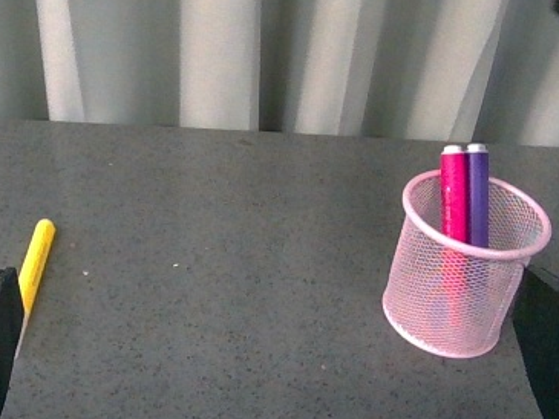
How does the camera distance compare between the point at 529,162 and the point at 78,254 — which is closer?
the point at 78,254

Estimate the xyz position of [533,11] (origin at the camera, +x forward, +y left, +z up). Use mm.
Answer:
(657, -264, 208)

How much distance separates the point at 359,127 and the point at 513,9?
19.5 cm

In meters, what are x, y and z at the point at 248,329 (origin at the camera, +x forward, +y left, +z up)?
(0.430, 0.022, -0.083)

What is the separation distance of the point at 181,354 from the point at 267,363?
0.056 m

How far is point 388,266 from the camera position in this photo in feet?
1.644

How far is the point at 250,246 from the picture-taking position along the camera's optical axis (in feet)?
1.650

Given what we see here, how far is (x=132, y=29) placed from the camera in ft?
1.990

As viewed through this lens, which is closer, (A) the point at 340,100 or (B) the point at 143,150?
(B) the point at 143,150

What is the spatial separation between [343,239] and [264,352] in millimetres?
147

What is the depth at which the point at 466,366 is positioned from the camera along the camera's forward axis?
42.5 cm

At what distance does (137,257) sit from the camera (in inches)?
18.74

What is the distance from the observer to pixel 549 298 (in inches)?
3.86

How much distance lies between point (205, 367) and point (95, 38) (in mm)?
359

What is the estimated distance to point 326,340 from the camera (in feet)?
1.408

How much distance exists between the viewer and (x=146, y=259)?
1.566 ft

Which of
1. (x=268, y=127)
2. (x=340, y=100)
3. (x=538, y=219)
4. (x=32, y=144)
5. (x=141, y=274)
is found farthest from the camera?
(x=268, y=127)

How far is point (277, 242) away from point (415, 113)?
27.0cm

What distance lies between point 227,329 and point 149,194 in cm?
17.7

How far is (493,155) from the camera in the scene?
0.686 m

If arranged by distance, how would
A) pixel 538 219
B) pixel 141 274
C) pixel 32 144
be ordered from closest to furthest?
pixel 538 219, pixel 141 274, pixel 32 144

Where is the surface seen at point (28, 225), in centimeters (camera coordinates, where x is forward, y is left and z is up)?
(49.3, 21.0, -1.4)

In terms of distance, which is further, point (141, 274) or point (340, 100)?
point (340, 100)
